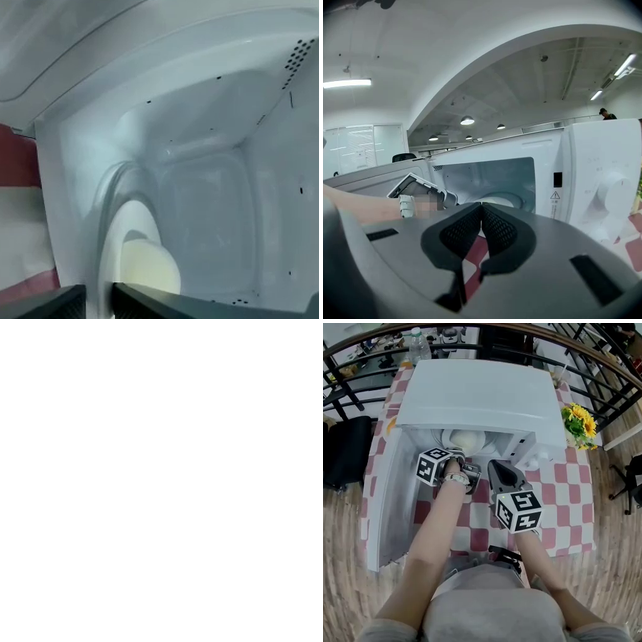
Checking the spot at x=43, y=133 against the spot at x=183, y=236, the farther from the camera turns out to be the spot at x=183, y=236.
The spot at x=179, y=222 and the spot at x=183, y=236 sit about 30 mm from each other.
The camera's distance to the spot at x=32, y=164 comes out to 103 mm.
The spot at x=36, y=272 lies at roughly 74 mm from the camera.
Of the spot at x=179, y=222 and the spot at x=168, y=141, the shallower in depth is the spot at x=168, y=141.
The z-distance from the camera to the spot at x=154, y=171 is 295 mm.
